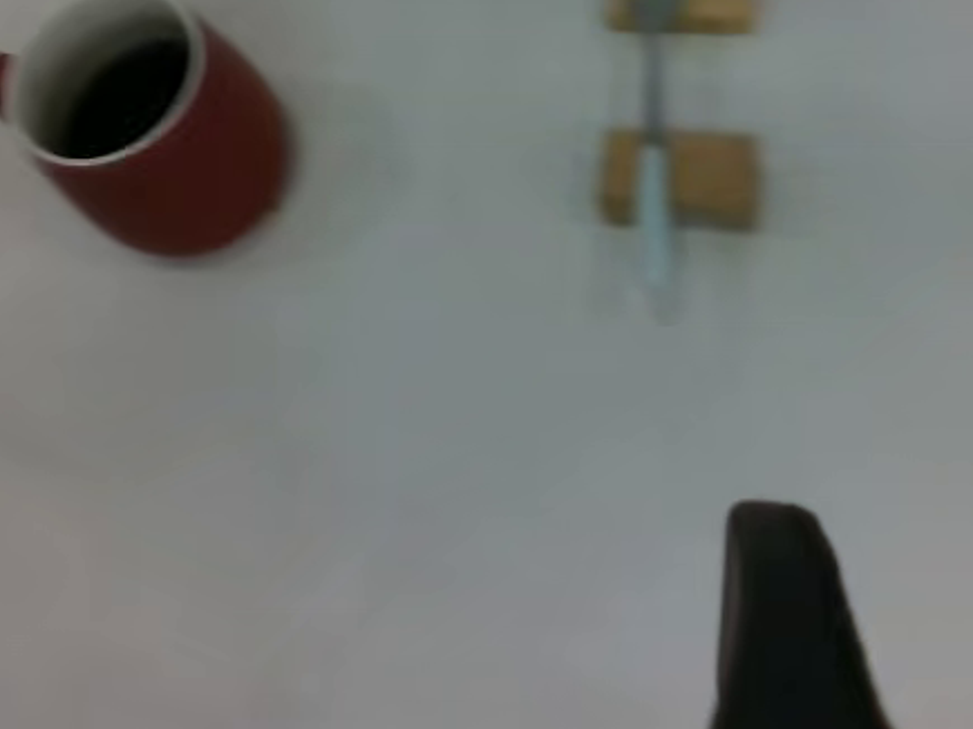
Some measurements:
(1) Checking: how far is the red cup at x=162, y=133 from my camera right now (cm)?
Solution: 49.5cm.
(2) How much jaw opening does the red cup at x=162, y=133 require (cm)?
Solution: 11.3cm.
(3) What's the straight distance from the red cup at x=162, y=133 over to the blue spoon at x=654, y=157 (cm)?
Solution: 18.3cm.
